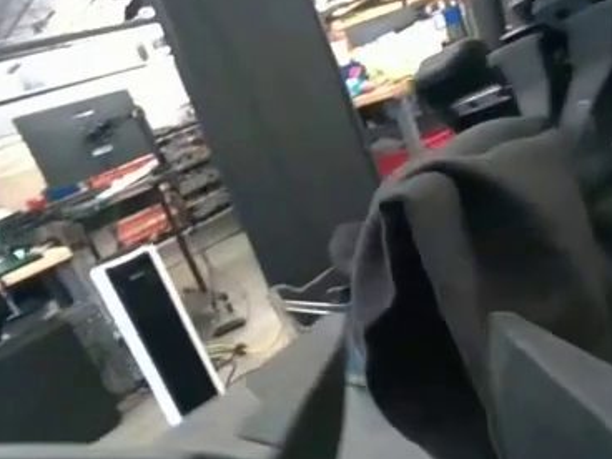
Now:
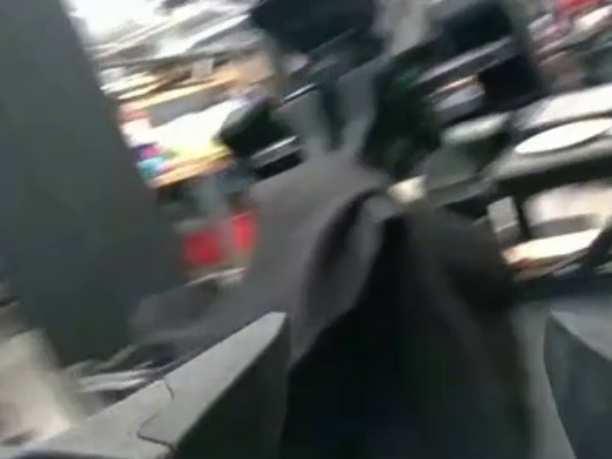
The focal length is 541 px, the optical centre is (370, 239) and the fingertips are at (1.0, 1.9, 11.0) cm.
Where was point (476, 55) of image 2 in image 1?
out of view
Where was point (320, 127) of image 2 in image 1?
[540, 75]
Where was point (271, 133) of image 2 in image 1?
[478, 81]
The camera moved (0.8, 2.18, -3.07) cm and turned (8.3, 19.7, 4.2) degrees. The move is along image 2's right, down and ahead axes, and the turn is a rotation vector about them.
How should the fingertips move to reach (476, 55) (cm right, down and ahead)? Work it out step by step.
Same point in image 1: out of view, so can't triangulate
Depth: about 25.3 cm
Right of the camera = (x - centre x) * depth / focal length = (476 - 370) * 25.3 / 541 = 5.0 cm
Down from the camera = (y - centre y) * depth / focal length = (55 - 239) * 25.3 / 541 = -8.6 cm
Offset = (right, down, depth) - fingertips = (5.0, -8.6, 25.3) - (1.0, 1.9, 11.0) = (4.0, -10.5, 14.3) cm
Between the fingers? no
